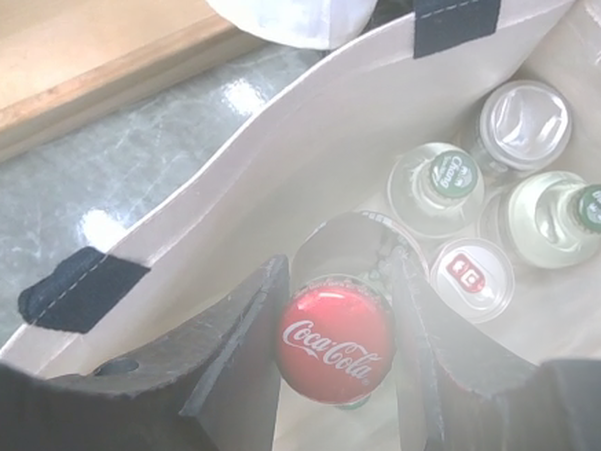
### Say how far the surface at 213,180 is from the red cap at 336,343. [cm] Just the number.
11.6

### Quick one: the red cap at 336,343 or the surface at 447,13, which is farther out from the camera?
surface at 447,13

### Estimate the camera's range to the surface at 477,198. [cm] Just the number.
33.0

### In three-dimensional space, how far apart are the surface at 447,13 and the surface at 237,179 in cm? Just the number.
11.0

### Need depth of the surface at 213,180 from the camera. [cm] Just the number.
21.8

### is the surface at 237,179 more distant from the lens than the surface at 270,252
No.

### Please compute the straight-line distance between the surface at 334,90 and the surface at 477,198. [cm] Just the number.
14.1

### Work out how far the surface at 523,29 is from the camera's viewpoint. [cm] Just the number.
23.7

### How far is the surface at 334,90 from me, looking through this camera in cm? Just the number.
23.6

